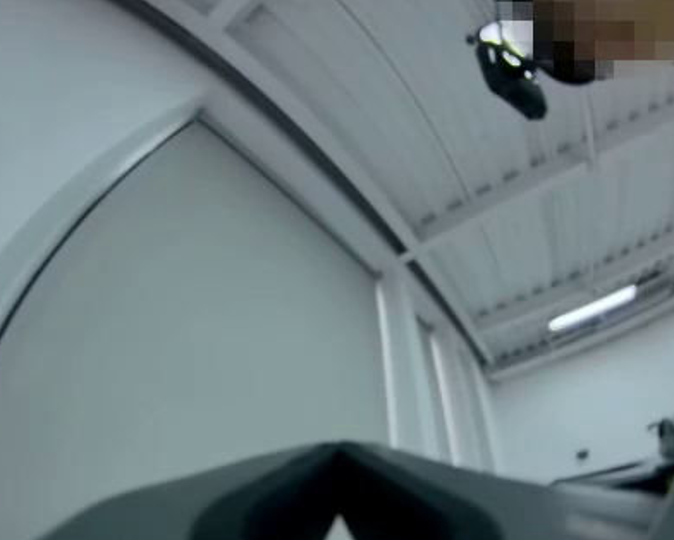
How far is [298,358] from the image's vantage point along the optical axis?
890 millimetres

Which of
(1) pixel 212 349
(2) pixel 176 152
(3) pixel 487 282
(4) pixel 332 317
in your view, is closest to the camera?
(1) pixel 212 349

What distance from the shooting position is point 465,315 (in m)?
2.494

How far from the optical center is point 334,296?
130.6cm

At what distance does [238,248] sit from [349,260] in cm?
86.9

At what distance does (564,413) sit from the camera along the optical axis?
259.7cm

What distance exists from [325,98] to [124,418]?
5.408 ft

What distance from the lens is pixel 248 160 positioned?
49.90 inches

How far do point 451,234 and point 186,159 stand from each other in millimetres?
1667

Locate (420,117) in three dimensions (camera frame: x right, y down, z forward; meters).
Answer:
(0.487, -0.916, 1.445)

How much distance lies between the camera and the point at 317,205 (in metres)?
1.515

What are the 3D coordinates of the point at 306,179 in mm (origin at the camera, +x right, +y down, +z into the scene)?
(-162, -497, 1412)

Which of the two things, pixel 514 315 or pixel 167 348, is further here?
pixel 514 315

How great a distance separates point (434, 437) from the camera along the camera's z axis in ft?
3.708

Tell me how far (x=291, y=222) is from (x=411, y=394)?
108.8 cm

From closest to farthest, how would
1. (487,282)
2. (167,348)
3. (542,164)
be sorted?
(167,348) → (542,164) → (487,282)

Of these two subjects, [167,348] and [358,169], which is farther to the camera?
[358,169]

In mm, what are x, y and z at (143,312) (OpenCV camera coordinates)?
(-472, 88, 541)

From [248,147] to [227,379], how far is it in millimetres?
1131

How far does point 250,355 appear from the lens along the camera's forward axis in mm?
734

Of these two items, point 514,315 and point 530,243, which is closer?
point 530,243

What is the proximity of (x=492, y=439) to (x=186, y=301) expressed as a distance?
313.3cm

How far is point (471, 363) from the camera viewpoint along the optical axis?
2771 mm
